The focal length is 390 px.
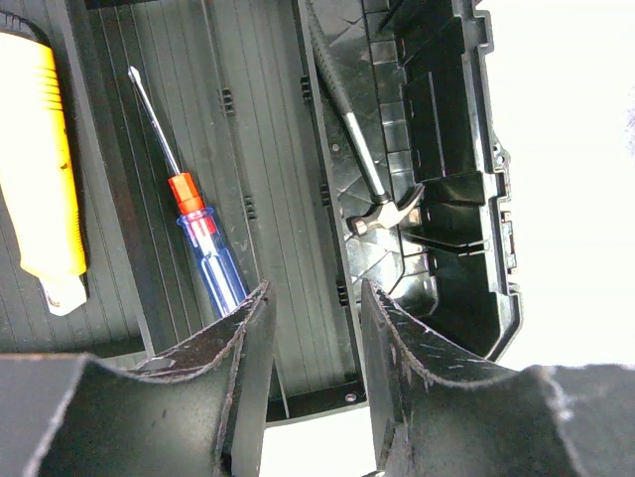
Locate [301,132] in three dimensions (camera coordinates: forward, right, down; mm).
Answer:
(258, -15, -71)

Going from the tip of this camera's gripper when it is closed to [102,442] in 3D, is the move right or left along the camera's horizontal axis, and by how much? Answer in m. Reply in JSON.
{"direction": "left", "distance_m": 0.019}

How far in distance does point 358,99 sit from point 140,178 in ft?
0.761

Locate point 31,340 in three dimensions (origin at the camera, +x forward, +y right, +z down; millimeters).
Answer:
(204, -155, 54)

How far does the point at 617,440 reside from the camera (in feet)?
0.100

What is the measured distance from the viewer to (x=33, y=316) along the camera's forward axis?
203 millimetres

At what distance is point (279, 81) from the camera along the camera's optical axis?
252 mm

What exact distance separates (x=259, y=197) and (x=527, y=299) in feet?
1.152

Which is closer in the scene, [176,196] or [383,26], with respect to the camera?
[176,196]

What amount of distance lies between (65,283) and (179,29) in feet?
0.542

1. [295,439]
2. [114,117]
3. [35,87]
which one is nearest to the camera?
[35,87]

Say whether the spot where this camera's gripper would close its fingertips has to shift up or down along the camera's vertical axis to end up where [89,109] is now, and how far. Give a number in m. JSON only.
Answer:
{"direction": "up", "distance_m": 0.077}

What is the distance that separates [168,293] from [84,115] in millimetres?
118

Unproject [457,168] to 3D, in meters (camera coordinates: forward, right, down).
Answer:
(0.331, 0.115, -0.061)

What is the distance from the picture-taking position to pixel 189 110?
0.245 meters

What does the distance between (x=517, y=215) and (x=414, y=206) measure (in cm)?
13.4

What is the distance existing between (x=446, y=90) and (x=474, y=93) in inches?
1.19

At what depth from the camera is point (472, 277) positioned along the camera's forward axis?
0.345 m

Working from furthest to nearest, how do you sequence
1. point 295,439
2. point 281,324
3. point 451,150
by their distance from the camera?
point 295,439 → point 451,150 → point 281,324

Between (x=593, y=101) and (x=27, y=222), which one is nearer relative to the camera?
(x=27, y=222)

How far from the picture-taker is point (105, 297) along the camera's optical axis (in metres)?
0.206

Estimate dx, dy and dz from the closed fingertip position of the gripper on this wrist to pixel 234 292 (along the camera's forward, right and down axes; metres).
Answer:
(0.105, -0.056, 0.015)

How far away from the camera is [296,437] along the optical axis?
1.386 ft

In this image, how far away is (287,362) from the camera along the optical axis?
0.895ft

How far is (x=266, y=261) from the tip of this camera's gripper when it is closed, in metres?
0.121

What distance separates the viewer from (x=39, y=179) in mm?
178

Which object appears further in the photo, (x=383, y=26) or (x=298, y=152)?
(x=383, y=26)
